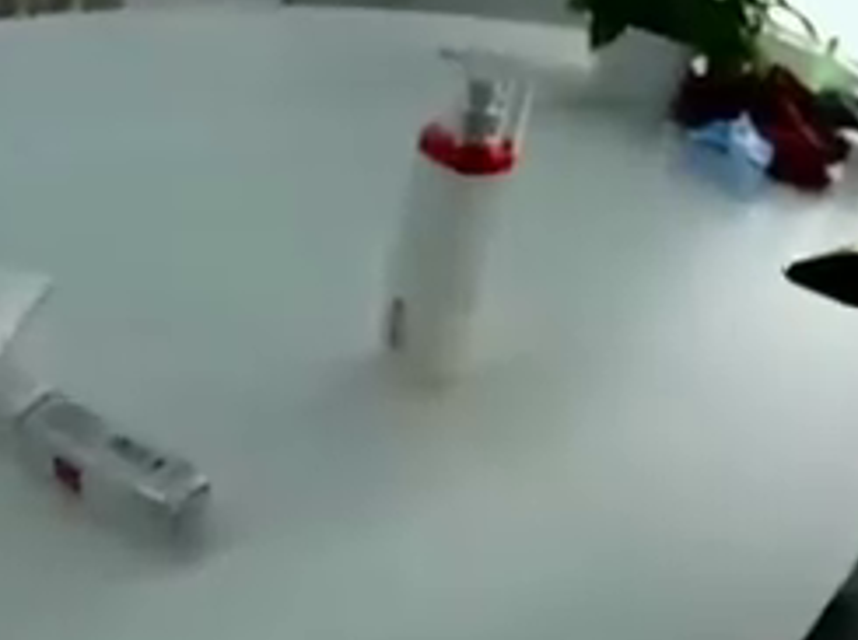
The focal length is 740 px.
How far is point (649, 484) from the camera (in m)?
0.357
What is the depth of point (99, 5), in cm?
246.2
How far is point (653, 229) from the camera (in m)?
0.640
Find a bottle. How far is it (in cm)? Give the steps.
Position in the image: (464, 159)
Opposite edges: (402, 204), (491, 226)
Size in the image = sqrt((491 - 402)^2 + (226 - 204)^2) = 92 px
Actual size ≈ 4.2 cm
Depth = focal length * actual size / size in the image = 740 * 4.2 / 92 = 33.8 cm
